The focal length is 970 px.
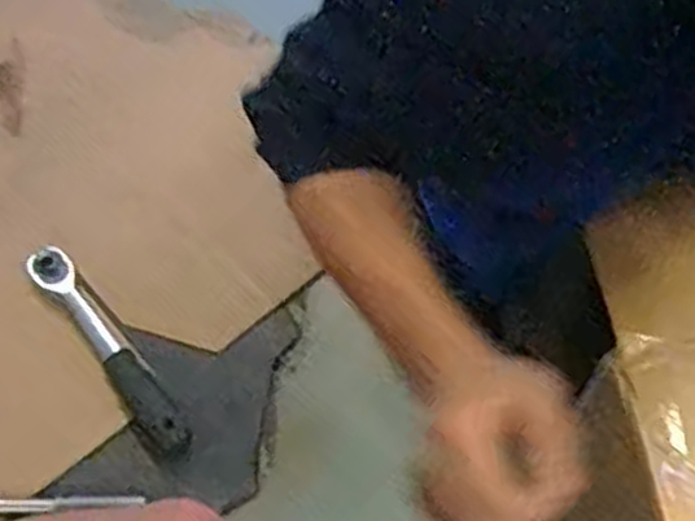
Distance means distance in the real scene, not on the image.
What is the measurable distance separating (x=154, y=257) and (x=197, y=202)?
0.074 meters

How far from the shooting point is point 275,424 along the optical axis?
0.876m

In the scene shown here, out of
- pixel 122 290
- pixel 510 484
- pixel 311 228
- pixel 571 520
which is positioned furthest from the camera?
pixel 122 290

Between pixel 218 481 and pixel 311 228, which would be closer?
pixel 311 228

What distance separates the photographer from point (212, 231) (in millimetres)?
1045

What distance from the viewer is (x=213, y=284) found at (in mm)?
1040

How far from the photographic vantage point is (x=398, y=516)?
0.856m

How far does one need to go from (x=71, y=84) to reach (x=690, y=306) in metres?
0.696

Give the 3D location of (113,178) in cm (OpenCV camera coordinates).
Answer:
(-24.9, -8.8, 102.7)

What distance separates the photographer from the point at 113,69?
3.525ft

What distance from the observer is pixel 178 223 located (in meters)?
1.040

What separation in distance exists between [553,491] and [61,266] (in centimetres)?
59.5

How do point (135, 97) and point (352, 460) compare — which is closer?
point (352, 460)

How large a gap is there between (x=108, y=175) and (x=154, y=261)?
0.339 ft

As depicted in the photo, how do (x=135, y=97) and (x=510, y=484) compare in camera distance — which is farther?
(x=135, y=97)

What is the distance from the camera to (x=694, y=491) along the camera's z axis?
595 millimetres

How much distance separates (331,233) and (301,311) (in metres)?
0.301

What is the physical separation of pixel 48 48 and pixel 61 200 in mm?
184

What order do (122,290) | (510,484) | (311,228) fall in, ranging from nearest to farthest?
(510,484) → (311,228) → (122,290)

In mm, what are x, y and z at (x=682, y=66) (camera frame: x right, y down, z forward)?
(216, -125, 626)

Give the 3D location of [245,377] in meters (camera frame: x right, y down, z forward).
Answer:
(-0.095, 0.109, 0.901)

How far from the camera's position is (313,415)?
0.884 meters

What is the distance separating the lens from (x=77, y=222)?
101.5 centimetres
